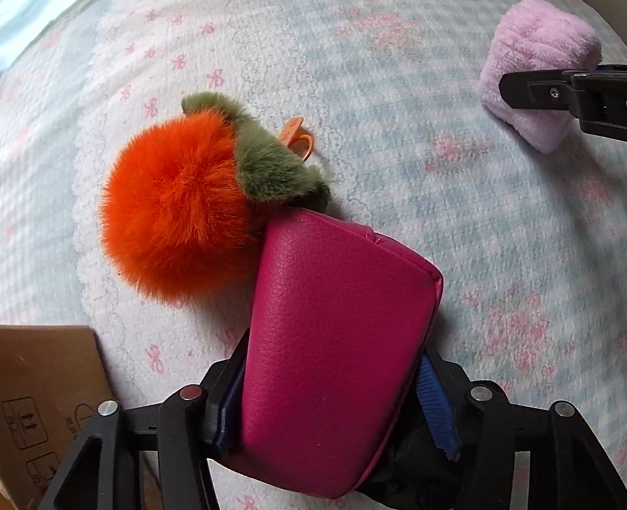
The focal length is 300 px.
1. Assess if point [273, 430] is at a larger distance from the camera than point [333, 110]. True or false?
false
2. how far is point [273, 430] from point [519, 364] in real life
11.7 centimetres
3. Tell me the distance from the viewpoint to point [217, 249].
8.6 centimetres
